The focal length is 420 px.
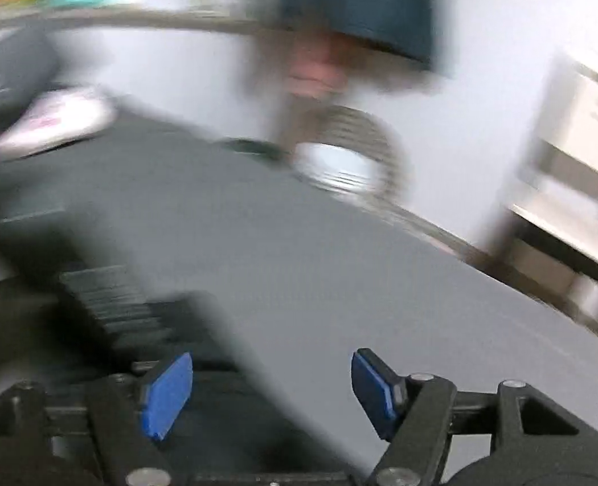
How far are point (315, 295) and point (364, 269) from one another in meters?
0.07

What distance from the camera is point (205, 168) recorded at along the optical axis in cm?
48.5

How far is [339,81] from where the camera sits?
4.385 feet

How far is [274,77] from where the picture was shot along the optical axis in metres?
1.53

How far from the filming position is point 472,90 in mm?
1344

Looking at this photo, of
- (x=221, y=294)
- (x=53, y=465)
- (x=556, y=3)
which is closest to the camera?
(x=53, y=465)

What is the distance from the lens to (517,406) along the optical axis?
7.8 cm

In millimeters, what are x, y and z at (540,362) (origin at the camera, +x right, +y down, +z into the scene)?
(214, 102, 322)

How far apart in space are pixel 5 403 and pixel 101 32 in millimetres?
1040

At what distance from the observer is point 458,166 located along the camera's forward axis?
1467 mm

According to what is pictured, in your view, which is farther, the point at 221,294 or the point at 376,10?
the point at 376,10

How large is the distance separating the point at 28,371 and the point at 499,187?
4.983ft

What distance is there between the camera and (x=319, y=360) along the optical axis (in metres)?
0.27

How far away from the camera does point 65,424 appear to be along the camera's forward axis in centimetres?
7.0

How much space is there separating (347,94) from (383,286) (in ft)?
4.47

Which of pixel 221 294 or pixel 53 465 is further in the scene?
pixel 221 294

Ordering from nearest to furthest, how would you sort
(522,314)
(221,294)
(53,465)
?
(53,465), (221,294), (522,314)

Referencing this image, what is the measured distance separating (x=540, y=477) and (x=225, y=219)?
366 millimetres

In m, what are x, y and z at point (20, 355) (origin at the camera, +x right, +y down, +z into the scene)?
(-0.162, 0.065, 0.204)

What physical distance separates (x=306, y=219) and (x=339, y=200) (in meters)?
0.08

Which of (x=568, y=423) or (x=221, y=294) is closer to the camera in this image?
(x=568, y=423)

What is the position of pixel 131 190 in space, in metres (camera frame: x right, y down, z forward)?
(-0.166, -0.053, 0.401)

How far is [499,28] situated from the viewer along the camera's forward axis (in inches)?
47.56
